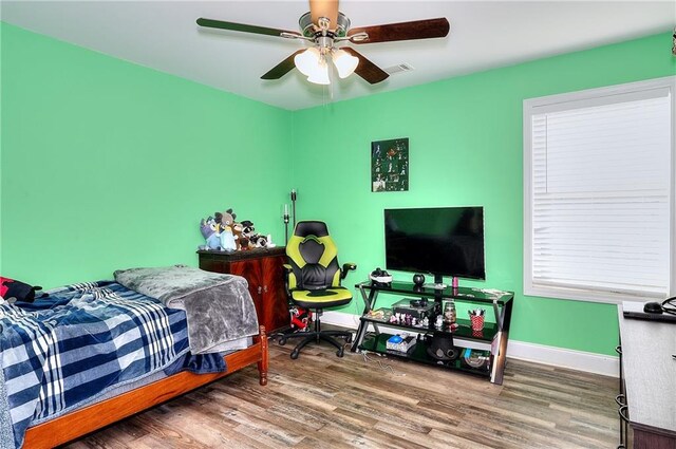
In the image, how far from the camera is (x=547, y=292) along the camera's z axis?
3195 millimetres

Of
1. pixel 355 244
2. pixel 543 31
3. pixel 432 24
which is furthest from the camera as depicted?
pixel 355 244

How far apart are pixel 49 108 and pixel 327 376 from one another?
9.51ft

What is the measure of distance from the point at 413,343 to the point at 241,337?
1.64 metres

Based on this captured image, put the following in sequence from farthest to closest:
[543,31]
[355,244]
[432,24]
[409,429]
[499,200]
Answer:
[355,244] → [499,200] → [543,31] → [409,429] → [432,24]

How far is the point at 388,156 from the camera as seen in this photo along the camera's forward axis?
13.2 ft

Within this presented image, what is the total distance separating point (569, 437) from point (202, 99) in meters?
3.98

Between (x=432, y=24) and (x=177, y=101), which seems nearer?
(x=432, y=24)

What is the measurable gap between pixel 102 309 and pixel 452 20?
113 inches

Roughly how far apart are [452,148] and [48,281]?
11.5 ft

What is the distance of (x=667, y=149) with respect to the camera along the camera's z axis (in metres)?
2.76

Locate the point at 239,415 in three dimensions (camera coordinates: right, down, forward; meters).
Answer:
(-0.64, 1.23, 2.44)

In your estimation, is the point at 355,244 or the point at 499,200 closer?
the point at 499,200

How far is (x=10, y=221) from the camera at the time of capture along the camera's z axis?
258 centimetres

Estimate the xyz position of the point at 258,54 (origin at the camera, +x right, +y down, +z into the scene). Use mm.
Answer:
(-648, -1383, 3080)

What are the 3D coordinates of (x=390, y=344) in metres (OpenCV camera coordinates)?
(0.47, 1.09, 3.41)

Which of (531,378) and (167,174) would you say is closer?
(531,378)

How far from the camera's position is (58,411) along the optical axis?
6.09 ft

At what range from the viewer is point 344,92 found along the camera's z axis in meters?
4.04

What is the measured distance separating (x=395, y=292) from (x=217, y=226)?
187 cm

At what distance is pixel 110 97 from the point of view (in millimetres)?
3092

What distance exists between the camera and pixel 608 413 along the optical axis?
2.42 metres

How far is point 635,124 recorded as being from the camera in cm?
287
